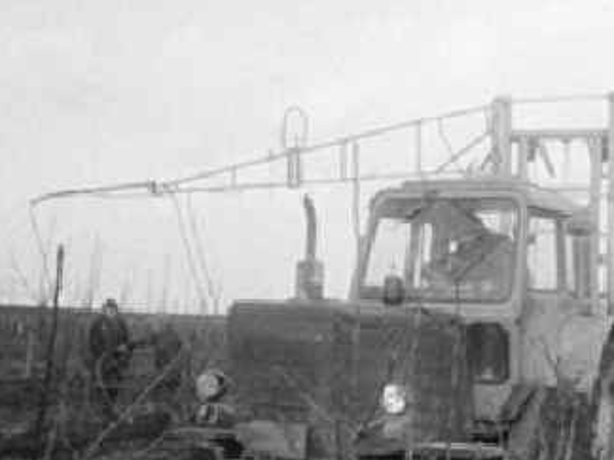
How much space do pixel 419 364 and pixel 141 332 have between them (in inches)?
545

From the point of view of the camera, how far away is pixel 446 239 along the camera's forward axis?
6.43 metres

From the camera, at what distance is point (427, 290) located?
21.0 feet

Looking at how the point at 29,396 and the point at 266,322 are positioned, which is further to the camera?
the point at 29,396

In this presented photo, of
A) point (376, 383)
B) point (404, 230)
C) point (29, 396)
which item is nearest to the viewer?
point (376, 383)

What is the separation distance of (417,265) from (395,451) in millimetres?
1678

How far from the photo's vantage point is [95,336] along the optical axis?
1338cm

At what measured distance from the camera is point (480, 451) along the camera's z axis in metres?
4.69

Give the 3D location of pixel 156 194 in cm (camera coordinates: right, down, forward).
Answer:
(-151, -35, 1070)

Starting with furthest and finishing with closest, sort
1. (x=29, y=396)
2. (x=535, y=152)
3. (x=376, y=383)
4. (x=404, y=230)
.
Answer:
(x=29, y=396) > (x=535, y=152) > (x=404, y=230) > (x=376, y=383)

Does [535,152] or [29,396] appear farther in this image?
[29,396]

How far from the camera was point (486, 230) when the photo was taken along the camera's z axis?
6310 mm

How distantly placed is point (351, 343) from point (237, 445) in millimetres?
987

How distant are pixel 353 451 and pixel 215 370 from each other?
10.4 ft

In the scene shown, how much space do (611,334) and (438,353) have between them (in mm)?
1481

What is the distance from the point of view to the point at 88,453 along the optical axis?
2.33 m

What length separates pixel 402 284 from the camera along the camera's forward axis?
19.7ft

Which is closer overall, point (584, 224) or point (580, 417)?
point (580, 417)

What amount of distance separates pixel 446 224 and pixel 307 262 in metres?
0.92

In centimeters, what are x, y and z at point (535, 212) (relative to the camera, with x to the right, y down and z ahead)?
(144, -11, 633)

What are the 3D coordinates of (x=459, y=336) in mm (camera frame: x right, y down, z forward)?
(788, 547, 5171)

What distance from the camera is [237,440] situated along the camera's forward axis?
5.71 m

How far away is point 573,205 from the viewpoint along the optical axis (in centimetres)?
690
